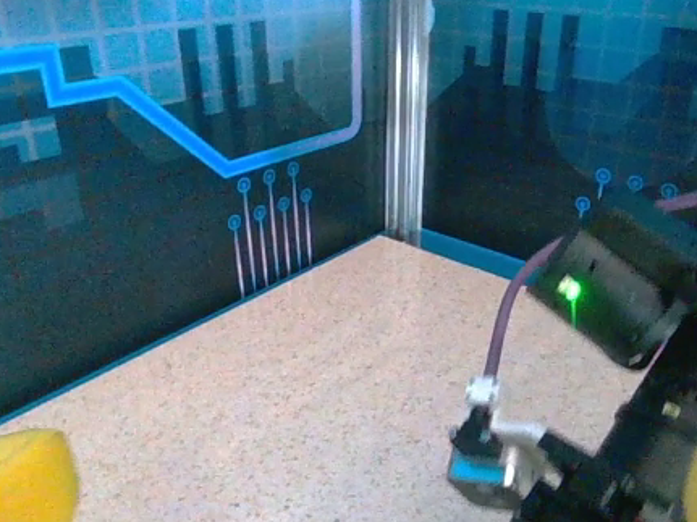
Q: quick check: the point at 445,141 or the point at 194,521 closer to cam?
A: point at 194,521
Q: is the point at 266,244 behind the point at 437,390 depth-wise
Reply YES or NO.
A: YES
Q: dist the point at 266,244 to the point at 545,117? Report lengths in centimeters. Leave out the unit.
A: 36.2
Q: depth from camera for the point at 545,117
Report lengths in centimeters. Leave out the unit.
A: 72.4
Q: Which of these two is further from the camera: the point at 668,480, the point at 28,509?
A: point at 668,480
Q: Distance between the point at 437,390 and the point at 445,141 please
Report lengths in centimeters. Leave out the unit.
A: 38.4
